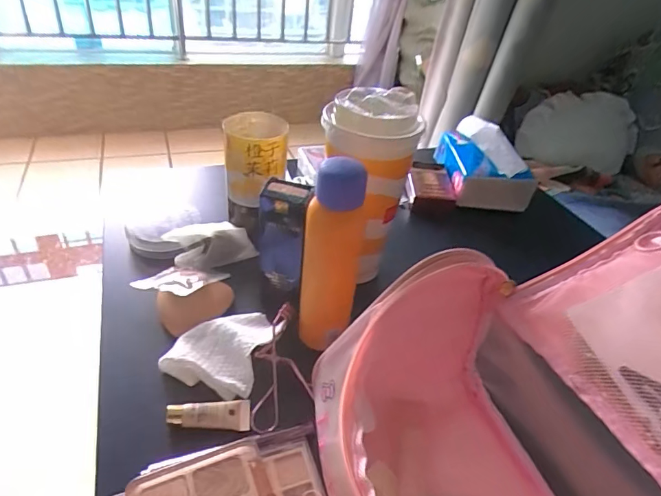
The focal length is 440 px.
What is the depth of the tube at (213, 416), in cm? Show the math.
Opposite edges: (166, 415), (250, 415)
Physical size ≈ 6.1 cm
Size in pixels = 250 − 166 = 84 px
Distance from the camera = focal length × physical size ÷ size in pixels = 440 × 6.1 ÷ 84 = 32.0 cm
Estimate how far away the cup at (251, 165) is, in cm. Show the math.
Opposite edges: (255, 111), (255, 207)
Physical size ≈ 10.3 cm
Size in pixels = 207 − 111 = 96 px
Distance from the camera = focal length × physical size ÷ size in pixels = 440 × 10.3 ÷ 96 = 47.2 cm
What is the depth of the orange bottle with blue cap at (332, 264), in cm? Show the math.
Opposite edges: (339, 156), (322, 350)
Physical size ≈ 15.0 cm
Size in pixels = √((339 − 322)² + (350 − 156)²) = 195 px
Distance from the camera = focal length × physical size ÷ size in pixels = 440 × 15.0 ÷ 195 = 33.8 cm
